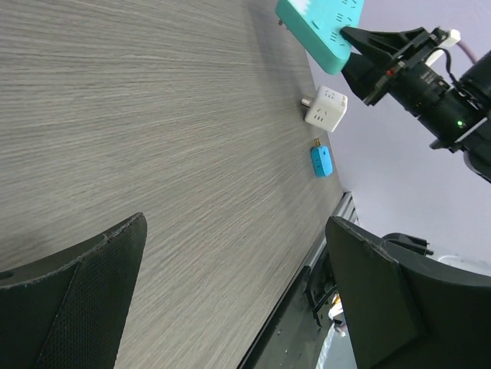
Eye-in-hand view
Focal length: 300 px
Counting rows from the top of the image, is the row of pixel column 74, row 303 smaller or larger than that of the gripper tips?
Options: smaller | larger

larger

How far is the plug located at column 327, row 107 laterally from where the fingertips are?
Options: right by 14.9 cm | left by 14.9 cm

right by 14.9 cm

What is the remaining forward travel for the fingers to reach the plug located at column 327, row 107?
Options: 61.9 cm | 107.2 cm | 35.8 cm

35.8 cm

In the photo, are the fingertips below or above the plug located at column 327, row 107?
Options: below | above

below

